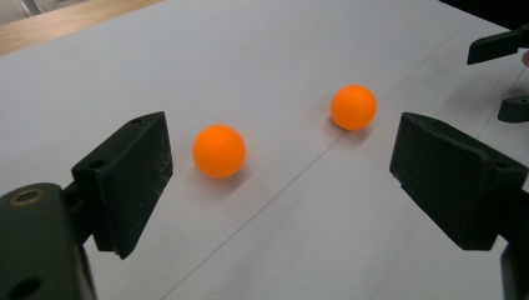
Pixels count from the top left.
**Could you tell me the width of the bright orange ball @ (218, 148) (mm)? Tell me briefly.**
Approximately 38 millimetres.

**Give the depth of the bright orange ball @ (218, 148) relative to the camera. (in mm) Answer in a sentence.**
The camera is 189 millimetres from the bright orange ball @ (218, 148).

